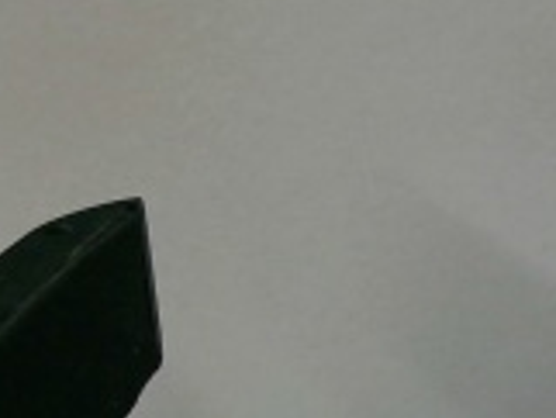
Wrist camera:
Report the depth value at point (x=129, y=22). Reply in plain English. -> About 23.4 cm from the camera.
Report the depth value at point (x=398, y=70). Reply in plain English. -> About 18.2 cm from the camera.
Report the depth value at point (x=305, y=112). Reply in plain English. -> About 18.6 cm from the camera.
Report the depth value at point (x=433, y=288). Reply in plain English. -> About 14.7 cm from the camera.
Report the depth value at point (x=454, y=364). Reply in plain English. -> About 13.6 cm from the camera.
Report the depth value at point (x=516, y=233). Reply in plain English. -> About 14.5 cm from the camera.
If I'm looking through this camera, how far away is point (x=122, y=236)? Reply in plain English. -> Looks like 9.4 cm.
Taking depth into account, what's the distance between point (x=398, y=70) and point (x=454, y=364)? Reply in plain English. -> It's about 7.8 cm.
